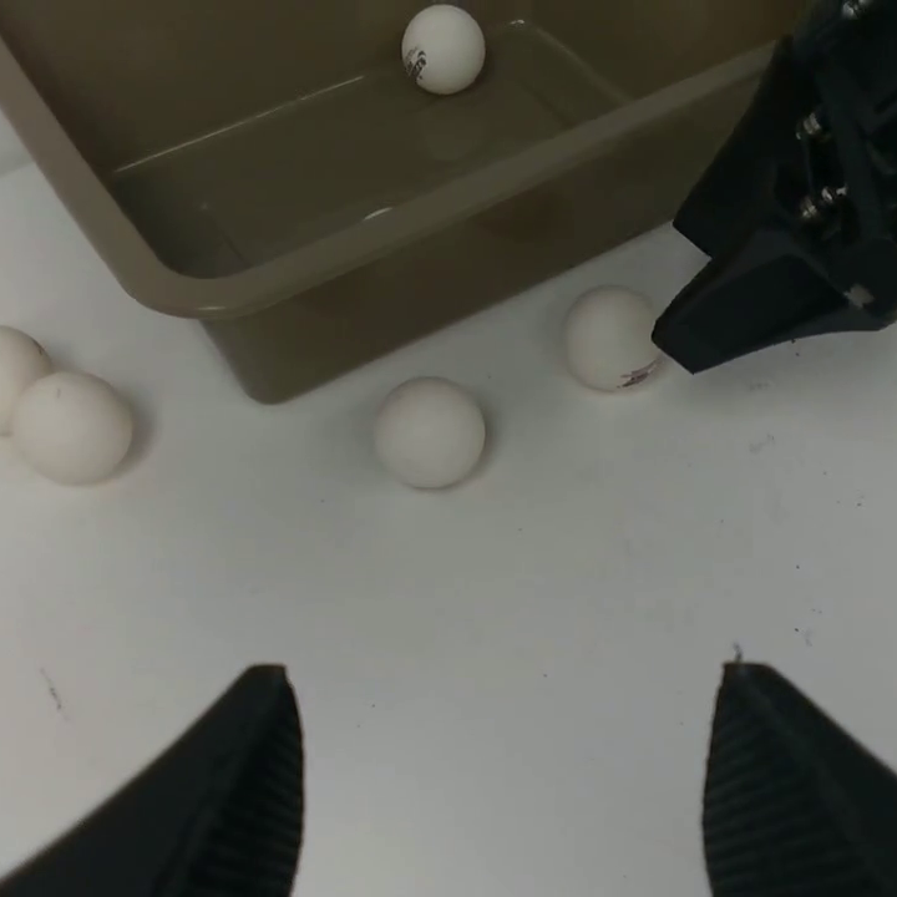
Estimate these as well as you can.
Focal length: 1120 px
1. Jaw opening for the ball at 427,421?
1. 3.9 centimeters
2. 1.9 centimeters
1
